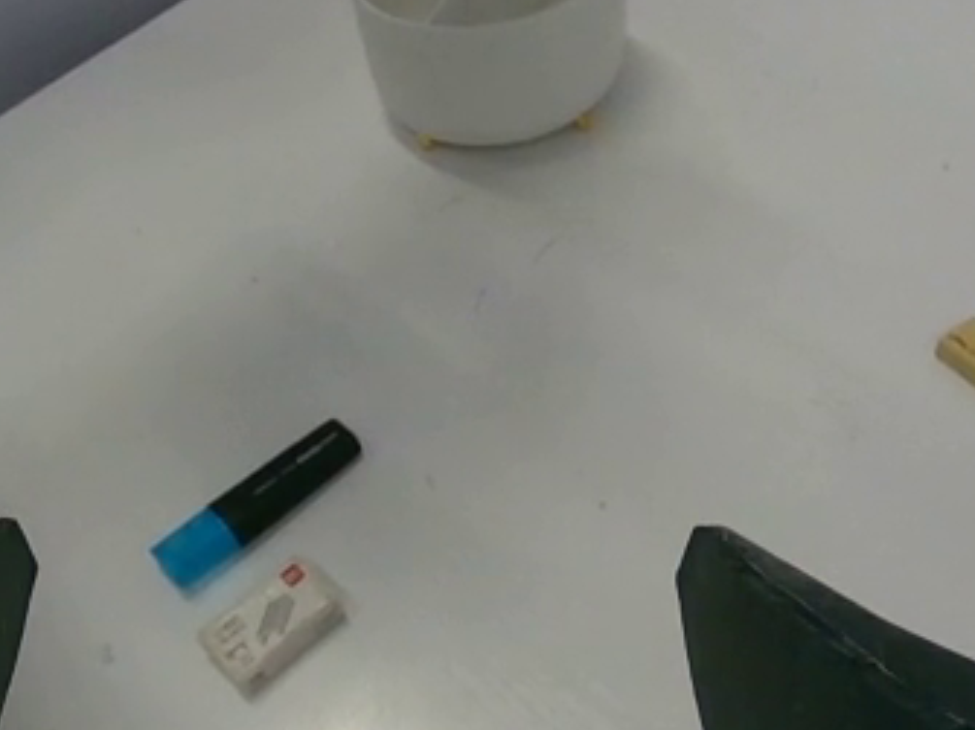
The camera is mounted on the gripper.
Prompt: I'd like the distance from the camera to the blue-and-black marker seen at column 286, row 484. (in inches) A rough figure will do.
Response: 20

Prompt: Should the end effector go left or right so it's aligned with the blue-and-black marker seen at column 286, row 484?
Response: left

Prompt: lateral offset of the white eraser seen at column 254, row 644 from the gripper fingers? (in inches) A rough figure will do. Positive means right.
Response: -2

